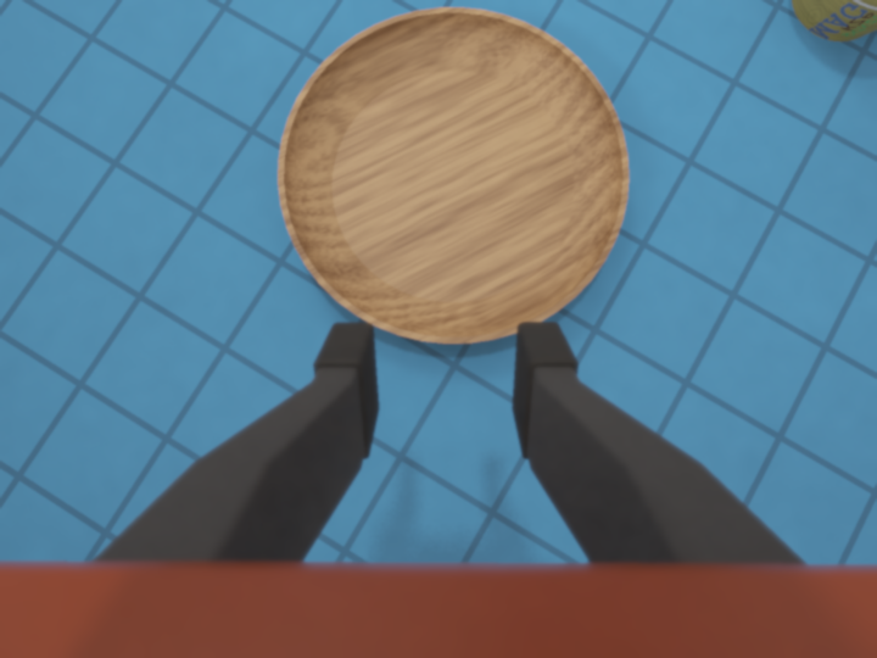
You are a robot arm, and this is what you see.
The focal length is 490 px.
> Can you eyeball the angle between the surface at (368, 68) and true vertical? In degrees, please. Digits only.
54
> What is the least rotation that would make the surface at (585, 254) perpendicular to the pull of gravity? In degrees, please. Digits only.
42
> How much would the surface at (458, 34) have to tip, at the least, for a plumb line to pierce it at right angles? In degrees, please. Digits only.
42
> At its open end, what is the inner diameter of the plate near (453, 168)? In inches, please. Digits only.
6.8
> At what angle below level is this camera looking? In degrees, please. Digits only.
83
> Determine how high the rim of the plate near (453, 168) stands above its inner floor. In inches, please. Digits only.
0.7
